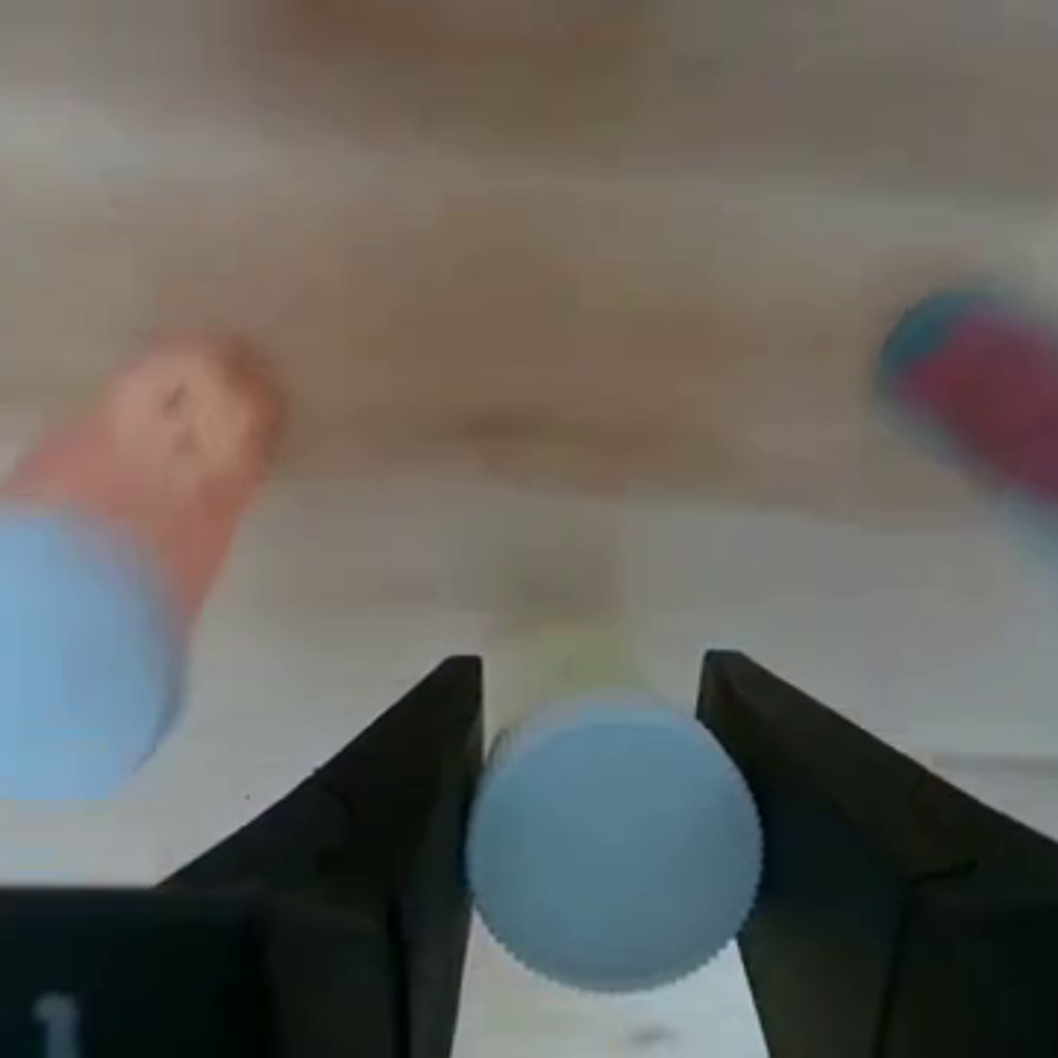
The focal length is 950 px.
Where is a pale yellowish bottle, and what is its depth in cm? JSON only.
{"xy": [615, 839], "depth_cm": 7.9}
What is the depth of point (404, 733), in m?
0.082
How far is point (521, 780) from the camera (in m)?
0.079
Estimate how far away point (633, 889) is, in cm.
7.9
